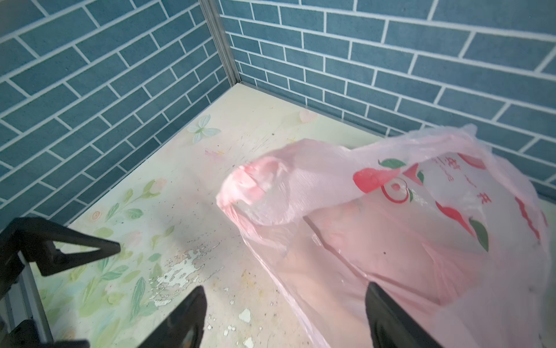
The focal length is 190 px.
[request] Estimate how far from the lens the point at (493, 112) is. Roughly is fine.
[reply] 13 inches
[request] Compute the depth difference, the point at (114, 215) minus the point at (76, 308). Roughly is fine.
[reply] 4 inches
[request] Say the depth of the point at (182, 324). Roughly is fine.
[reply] 3 inches
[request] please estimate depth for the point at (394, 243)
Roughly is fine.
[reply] 14 inches
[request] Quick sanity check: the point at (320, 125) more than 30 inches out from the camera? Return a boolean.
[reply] False
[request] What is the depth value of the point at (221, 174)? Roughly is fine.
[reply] 20 inches
